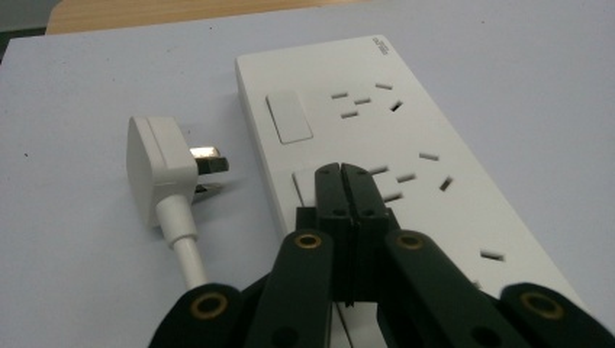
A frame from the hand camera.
Question: How far apart are the strip at x=406, y=145 and the surface at x=322, y=176 in real space, point to point? Answer in mm. Just the number.
Answer: 54

Question: In this picture, how far from the camera is the surface at x=444, y=202? Answer in mm. Just the number.
Answer: 119

Question: How far does the surface at x=331, y=166 lie from the point of view of this shot? Answer in mm. Just the number.
Answer: 111

Question: Between the surface at x=106, y=35 and the surface at x=89, y=245, what's the distance? Answer in mm. Just the number.
Answer: 151

Question: What's the distance from my viewpoint to the surface at x=106, y=35? Answer in mm. Just the number.
Answer: 207

Question: What depth would a depth sensor at the camera report for the strip at x=406, y=145? Answer in mm. Just the number.
Answer: 134

